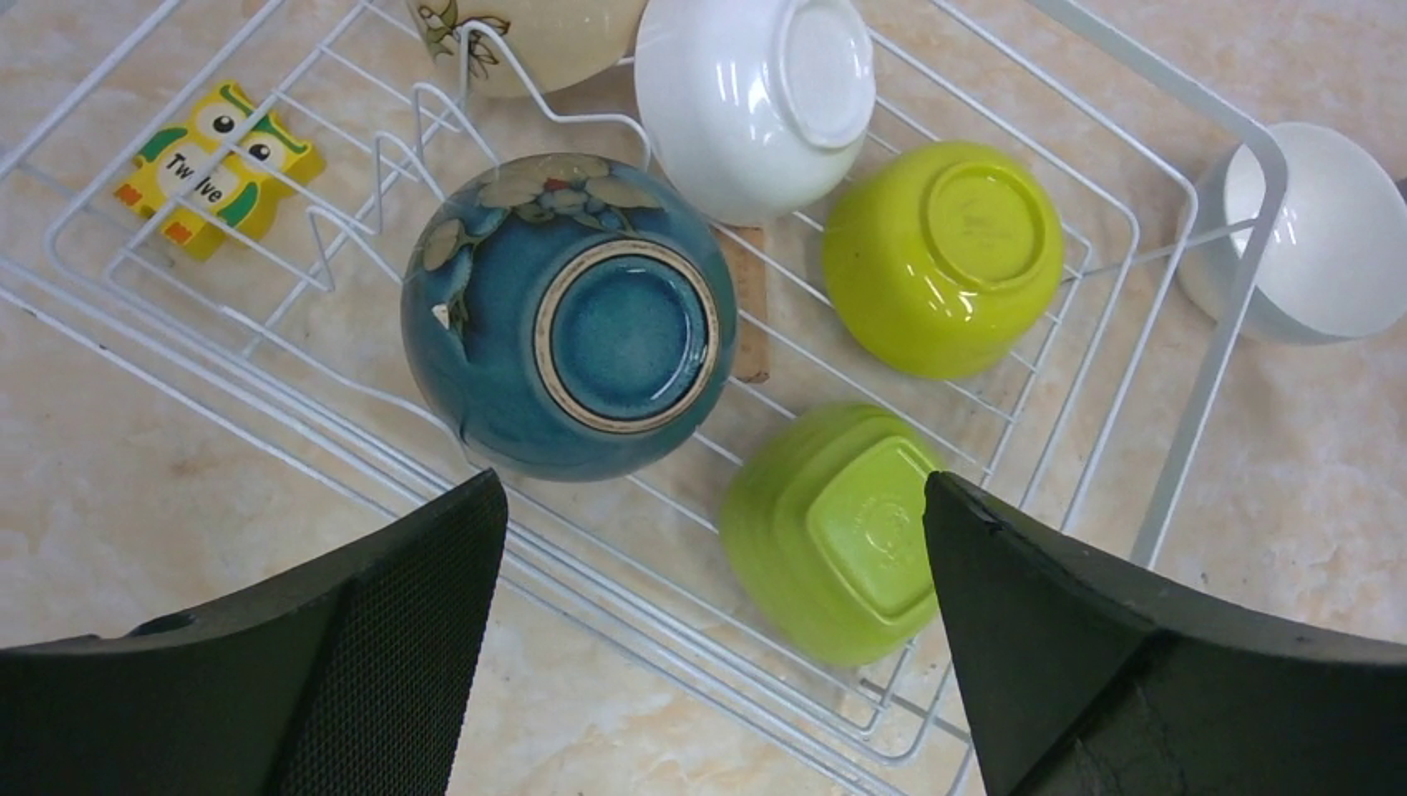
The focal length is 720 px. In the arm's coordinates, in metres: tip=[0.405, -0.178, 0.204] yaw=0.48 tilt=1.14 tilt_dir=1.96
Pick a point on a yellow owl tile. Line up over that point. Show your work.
Yellow owl tile: pixel (216, 165)
Going straight down, the gripper lands at: (628, 544)
Error right in the picture: about -0.182 m
Error up in the picture: about 0.150 m
Picture right, in the arm's axes = (cos(yaw), sin(yaw)) = (cos(0.48), sin(0.48)) = (0.887, 0.462)
Picture up, in the arm's axes = (-sin(yaw), cos(yaw)) = (-0.462, 0.887)
Move = error right * picture right + error up * picture up = -0.182 * (0.887, 0.462) + 0.150 * (-0.462, 0.887) = (-0.231, 0.049) m
Target = tip + move = (0.405, -0.178) + (-0.231, 0.049) = (0.174, -0.129) m
Distance to move = sqrt((-0.231)^2 + 0.049^2) = 0.236 m
Lined up before the move (within 0.02 m)? 0.236 >= 0.02, so no
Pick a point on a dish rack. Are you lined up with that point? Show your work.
Dish rack: pixel (1160, 383)
Going straight down, the gripper lands at: (628, 544)
Error right in the picture: about 0.293 m
Error up in the picture: about 0.092 m
Picture right, in the arm's axes = (cos(yaw), sin(yaw)) = (cos(0.48), sin(0.48)) = (0.887, 0.462)
Picture up, in the arm's axes = (-sin(yaw), cos(yaw)) = (-0.462, 0.887)
Move = error right * picture right + error up * picture up = 0.293 * (0.887, 0.462) + 0.092 * (-0.462, 0.887) = (0.217, 0.217) m
Target = tip + move = (0.405, -0.178) + (0.217, 0.217) = (0.622, 0.039) m
Distance to move = sqrt(0.217^2 + 0.217^2) = 0.307 m
Lined up (within 0.02 m)? 0.307 >= 0.02, so no
